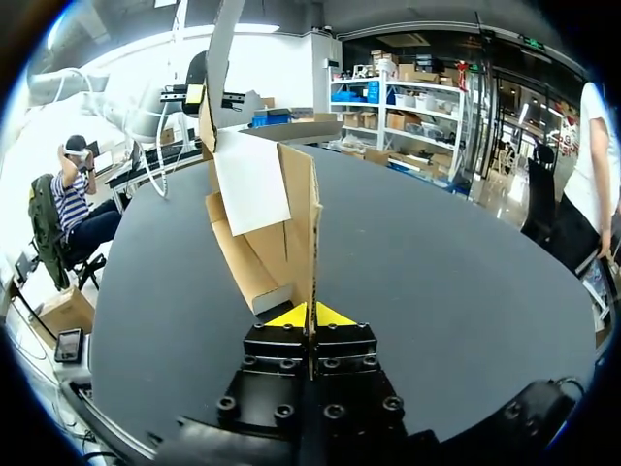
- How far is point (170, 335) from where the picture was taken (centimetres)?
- 13.4 cm
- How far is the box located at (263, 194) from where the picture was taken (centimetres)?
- 10.9 cm
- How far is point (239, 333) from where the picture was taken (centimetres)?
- 14.7 cm
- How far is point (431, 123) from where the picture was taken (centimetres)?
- 209.8 cm
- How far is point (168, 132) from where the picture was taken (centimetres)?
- 120.3 cm
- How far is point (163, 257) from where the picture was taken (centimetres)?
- 22.3 cm
